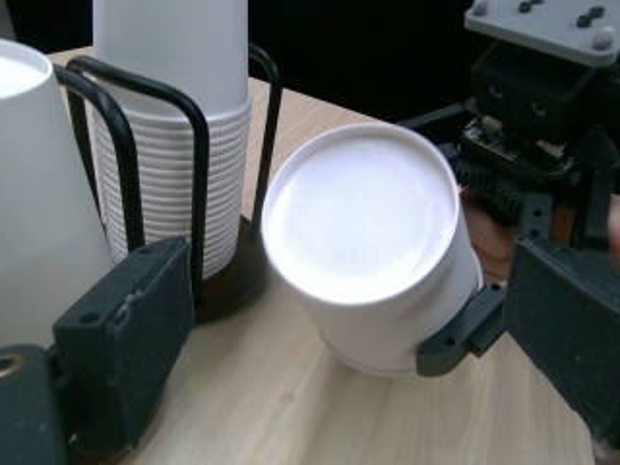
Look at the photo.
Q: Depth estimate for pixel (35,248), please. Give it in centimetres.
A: 11.7
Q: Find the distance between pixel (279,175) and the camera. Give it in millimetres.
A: 126
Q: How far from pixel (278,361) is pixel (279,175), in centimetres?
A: 13.1
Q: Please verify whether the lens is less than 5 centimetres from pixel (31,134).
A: No.
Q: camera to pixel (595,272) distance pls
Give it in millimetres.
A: 75
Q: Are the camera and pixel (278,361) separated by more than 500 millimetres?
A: No.
